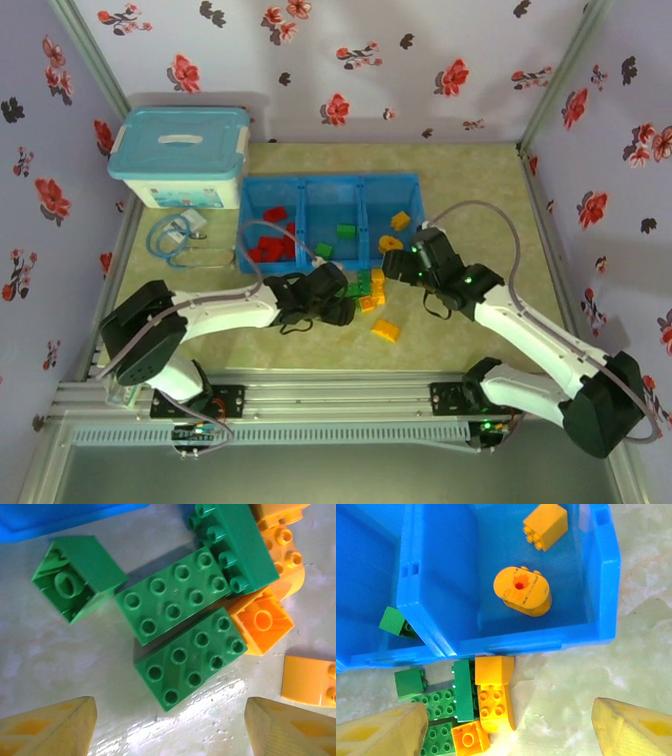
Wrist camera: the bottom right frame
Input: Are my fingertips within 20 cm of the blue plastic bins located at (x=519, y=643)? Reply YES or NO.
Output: YES.
